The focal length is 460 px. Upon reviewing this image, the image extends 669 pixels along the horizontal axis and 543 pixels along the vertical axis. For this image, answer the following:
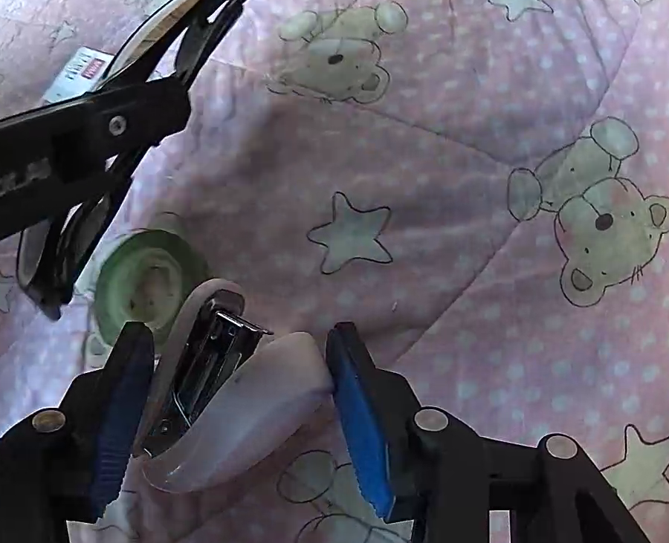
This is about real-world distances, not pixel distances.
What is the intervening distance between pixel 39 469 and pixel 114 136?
85 mm

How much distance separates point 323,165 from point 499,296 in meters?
0.076

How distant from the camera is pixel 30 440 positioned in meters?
0.065

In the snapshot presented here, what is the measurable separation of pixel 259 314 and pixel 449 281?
0.063 meters

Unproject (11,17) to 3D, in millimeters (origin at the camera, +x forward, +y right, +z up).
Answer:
(274, -269, 216)

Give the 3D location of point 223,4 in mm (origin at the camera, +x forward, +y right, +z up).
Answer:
(124, -32, 84)

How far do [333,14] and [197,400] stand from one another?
6.65 inches

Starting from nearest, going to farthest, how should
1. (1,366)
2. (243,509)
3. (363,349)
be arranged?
(363,349), (243,509), (1,366)

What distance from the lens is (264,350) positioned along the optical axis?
0.108 meters

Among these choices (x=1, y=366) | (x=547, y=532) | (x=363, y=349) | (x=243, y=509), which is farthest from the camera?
(x=1, y=366)

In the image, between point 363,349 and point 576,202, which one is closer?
point 363,349

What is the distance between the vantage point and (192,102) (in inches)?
7.32

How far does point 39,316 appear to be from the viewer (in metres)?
0.172

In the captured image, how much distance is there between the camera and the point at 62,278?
0.115 m

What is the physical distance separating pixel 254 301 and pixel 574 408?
11.0 cm

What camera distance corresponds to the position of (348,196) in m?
0.156

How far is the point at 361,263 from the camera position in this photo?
0.488ft

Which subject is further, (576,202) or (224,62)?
(224,62)

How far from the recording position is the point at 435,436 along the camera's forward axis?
8.1 centimetres

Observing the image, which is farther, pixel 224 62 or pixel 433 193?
pixel 224 62

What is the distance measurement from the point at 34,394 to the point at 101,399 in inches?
4.55

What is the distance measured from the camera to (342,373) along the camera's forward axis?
0.109m

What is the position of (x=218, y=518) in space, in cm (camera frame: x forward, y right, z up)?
(13.3, -3.4, -8.4)
